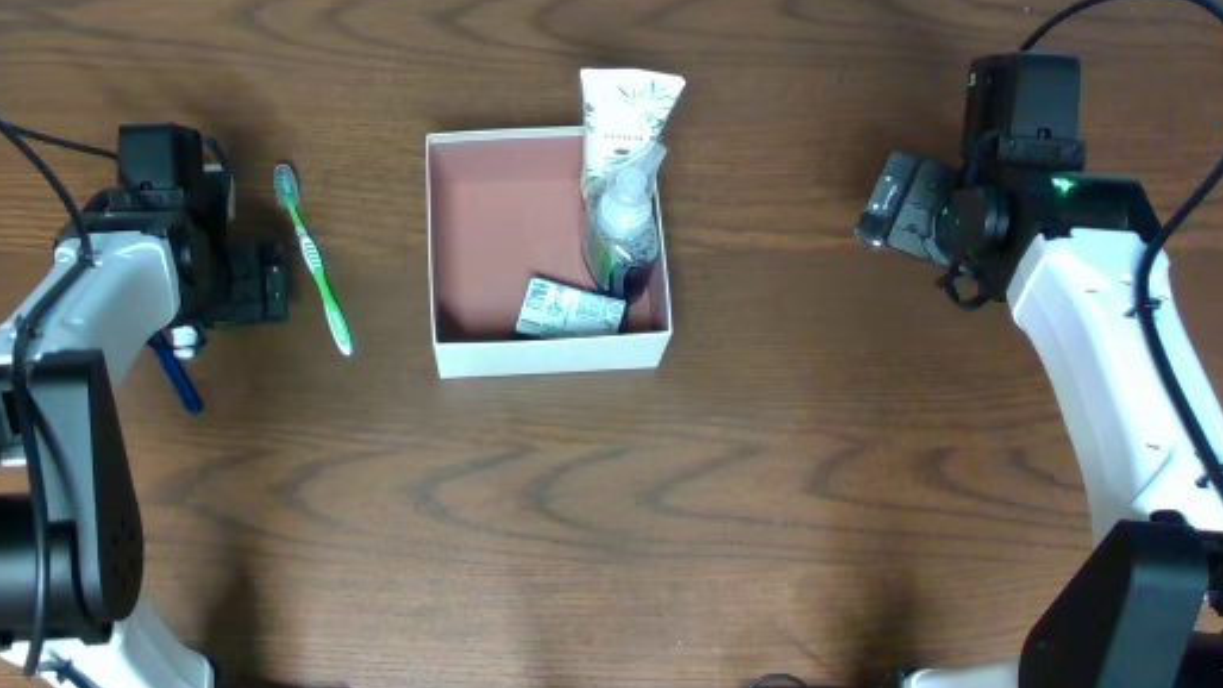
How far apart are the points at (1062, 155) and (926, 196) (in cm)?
13.4
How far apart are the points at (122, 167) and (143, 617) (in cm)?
30.5
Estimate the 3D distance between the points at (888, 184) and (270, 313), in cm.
48.2
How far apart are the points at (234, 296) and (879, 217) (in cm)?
49.1
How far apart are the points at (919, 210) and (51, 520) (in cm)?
58.9
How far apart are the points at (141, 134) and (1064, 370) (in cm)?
57.8
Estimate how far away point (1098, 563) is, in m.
0.442
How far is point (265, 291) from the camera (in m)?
0.879
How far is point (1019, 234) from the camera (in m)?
0.568
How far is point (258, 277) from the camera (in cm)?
85.9
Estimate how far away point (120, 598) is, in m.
0.501
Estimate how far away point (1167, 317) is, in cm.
51.1
